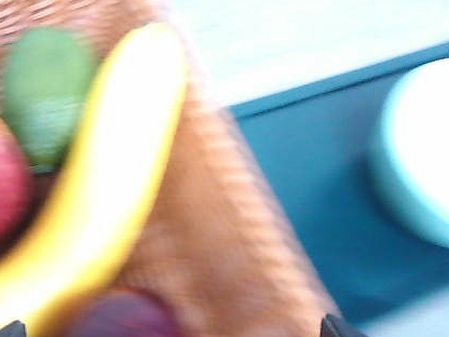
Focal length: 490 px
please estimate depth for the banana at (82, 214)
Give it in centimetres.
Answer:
23.0 cm
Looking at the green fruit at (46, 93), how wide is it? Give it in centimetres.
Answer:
4.3 cm
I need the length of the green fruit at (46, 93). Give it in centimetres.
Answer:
6.8 cm
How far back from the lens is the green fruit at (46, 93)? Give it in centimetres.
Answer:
24.8 cm
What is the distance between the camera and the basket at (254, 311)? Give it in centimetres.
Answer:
23.4 cm
